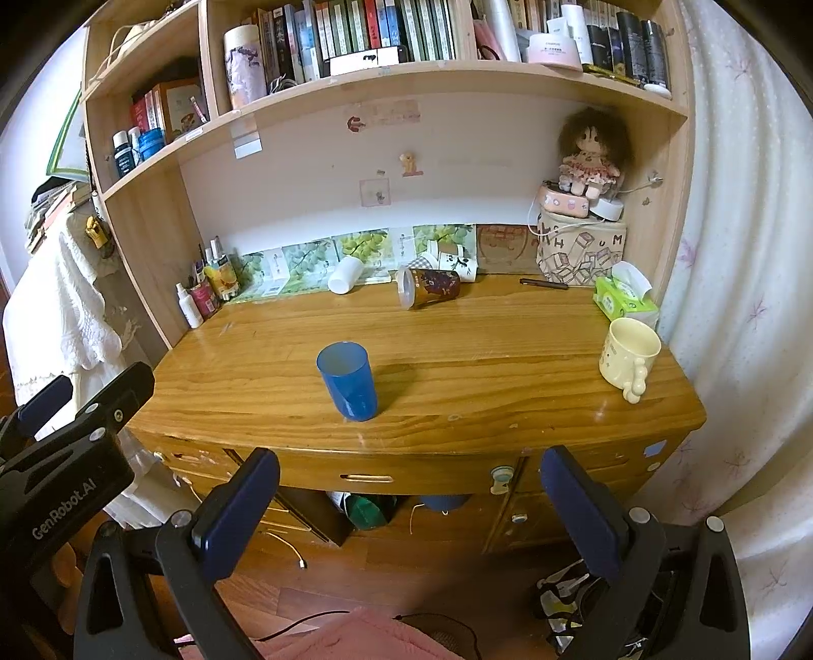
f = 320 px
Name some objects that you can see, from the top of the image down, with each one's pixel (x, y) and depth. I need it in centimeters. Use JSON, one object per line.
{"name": "doll", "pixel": [595, 147], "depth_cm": 47.0}
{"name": "brown cylindrical container", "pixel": [417, 288], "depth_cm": 59.1}
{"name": "green tissue box", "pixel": [614, 297], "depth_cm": 51.0}
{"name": "white bottle", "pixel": [187, 304], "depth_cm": 68.0}
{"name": "yellow mug", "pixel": [631, 348], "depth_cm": 42.3}
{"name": "blue plastic cup", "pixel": [344, 368], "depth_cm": 38.1}

